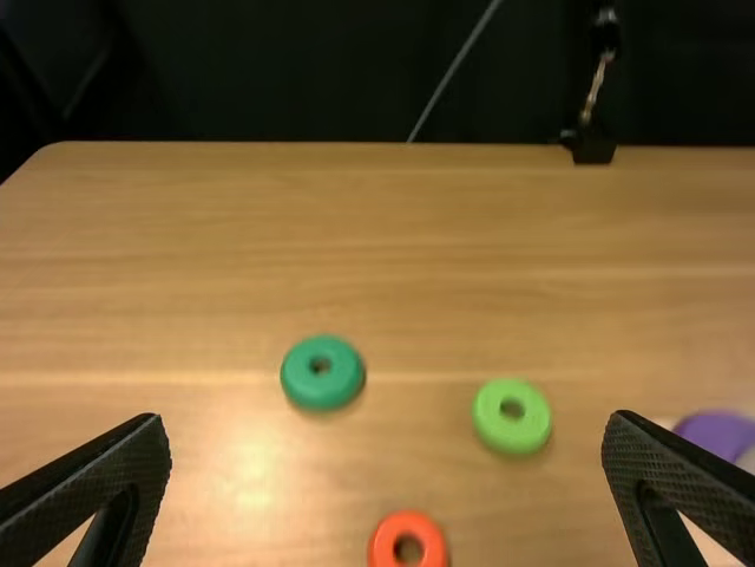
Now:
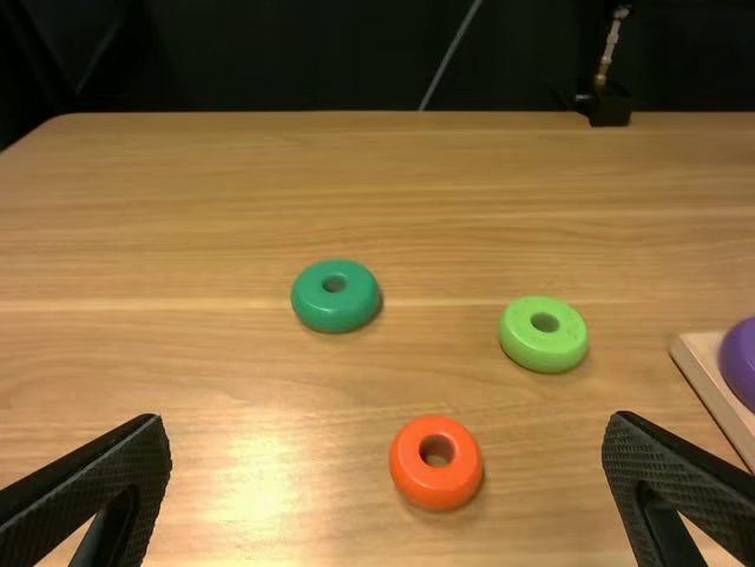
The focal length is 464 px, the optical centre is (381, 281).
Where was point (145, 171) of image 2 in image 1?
[137, 217]
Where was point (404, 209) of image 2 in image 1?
[388, 267]
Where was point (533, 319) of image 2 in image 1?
[502, 404]
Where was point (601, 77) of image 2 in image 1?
[586, 114]
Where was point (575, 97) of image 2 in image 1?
[560, 133]
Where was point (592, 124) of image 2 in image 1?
[576, 162]
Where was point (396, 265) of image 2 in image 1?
[379, 333]
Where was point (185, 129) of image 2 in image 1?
[176, 163]
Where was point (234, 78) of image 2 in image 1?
[224, 107]
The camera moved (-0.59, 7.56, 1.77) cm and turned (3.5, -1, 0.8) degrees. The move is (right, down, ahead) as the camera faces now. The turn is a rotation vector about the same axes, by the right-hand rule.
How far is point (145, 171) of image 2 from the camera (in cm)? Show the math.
Match in image 1: (137, 217)
Lens distortion: small
Without the rotation = (137, 217) rotated by (-3.5, 1, -0.8) degrees = (148, 249)
Parallax in y = 249 - 171 = 78 px
Pixels from centre = 249 - 281 = -32 px
Depth = (focal length * move down - pixels from centre * move ahead) / parallax = (464 * 7.56 - (-32) * 1.77) / 78 = (3507.84 - (-56.64)) / 78 = 3564.48 / 78 = 45.7 cm
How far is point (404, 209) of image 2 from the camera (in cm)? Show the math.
Match in image 1: (388, 267)
Lens distortion: small
Without the rotation = (388, 267) rotated by (-3.5, 1, -0.8) degrees = (396, 295)
Parallax in y = 295 - 209 = 86 px
Pixels from centre = 295 - 281 = 14 px
Depth = (focal length * move down - pixels from centre * move ahead) / parallax = (464 * 7.56 - 14 * 1.77) / 86 = (3507.84 - 24.78) / 86 = 3483.06 / 86 = 40.5 cm
